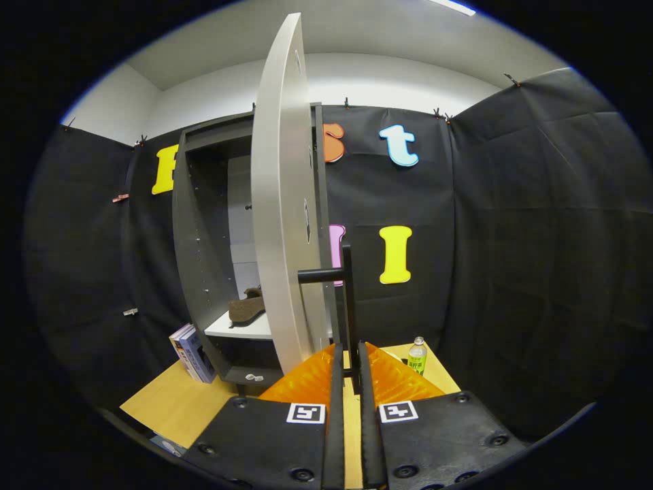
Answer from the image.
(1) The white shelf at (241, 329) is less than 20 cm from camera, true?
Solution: No
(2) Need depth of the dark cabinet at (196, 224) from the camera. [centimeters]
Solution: 53.4 cm
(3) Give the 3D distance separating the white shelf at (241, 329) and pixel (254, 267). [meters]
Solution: 0.279 m
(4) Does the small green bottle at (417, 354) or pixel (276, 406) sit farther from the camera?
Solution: The small green bottle at (417, 354)
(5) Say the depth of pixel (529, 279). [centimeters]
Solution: 58.2 cm
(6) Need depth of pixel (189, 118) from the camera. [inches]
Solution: 34.4 in
